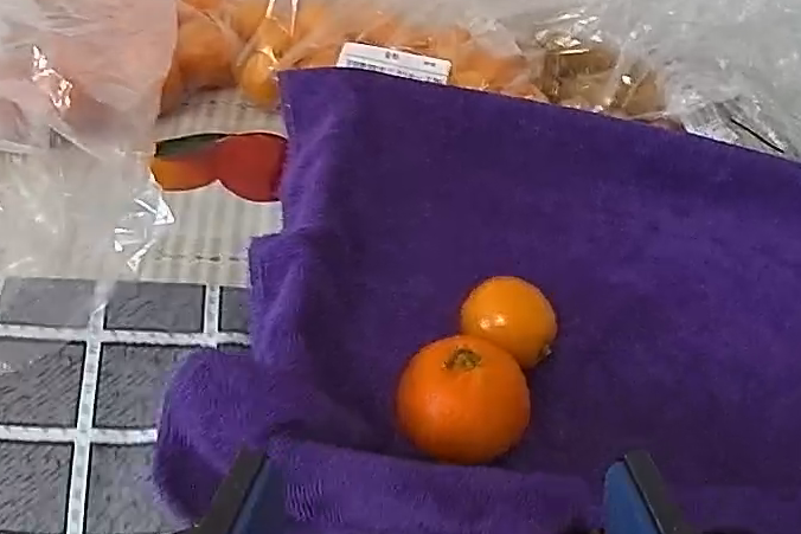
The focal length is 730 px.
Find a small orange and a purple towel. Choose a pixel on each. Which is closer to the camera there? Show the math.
Small orange: pixel (505, 308), depth ≈ 25.3 cm
Purple towel: pixel (723, 287), depth ≈ 32.3 cm
Compare the depths: 25.3 < 32.3
Closer: small orange
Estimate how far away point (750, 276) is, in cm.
33.4
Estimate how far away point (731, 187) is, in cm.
35.8
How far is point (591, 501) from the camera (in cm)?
20.3
